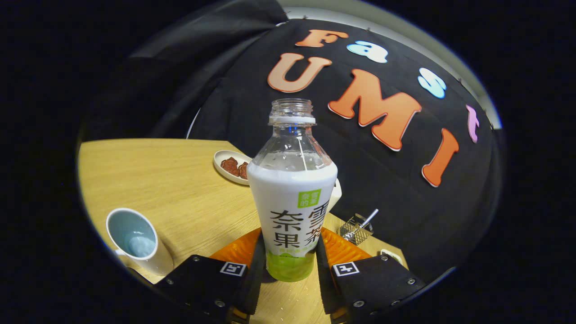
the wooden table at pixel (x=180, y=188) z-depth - 9.9 inches
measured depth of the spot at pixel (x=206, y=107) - 30.9 inches
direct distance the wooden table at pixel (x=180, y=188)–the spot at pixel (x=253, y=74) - 31.3 inches
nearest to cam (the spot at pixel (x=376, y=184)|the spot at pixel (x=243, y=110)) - the spot at pixel (x=376, y=184)
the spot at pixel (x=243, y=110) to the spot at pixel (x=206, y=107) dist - 13.4 inches
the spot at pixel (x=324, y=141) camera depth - 22.2 inches
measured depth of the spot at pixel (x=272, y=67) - 24.7 inches
